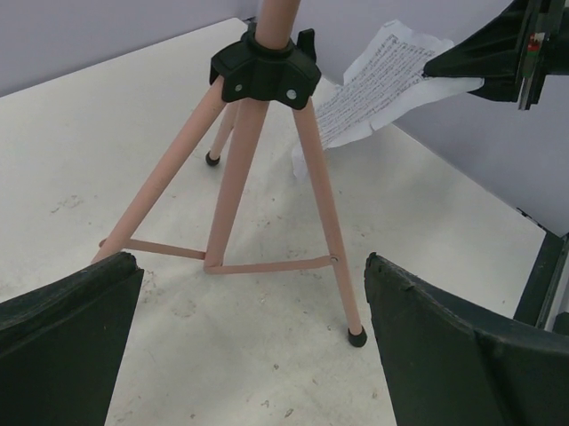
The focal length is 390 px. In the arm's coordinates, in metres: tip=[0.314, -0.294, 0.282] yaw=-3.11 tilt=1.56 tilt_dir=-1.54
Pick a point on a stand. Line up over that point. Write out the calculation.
Stand: at (263, 70)
Spot straight below the gripper: (189, 412)
Offset right in the image ≈ 0.001 m
Offset up in the image ≈ 0.117 m
Image right, in the arm's axes = (cos(yaw), sin(yaw)) = (cos(-3.11), sin(-3.11)) = (-1.000, -0.032)
Image up, in the arm's axes = (-sin(yaw), cos(yaw)) = (0.032, -1.000)
Move = offset right * image right + offset up * image up = 0.001 * (-1.000, -0.032) + 0.117 * (0.032, -1.000) = (0.003, -0.117) m
New position = tip + move = (0.314, -0.294) + (0.003, -0.117) = (0.317, -0.411) m
Length of the move = sqrt(0.003^2 + (-0.117)^2) = 0.117 m
Lined up already (within 0.02 m)? 0.117 >= 0.02, so no
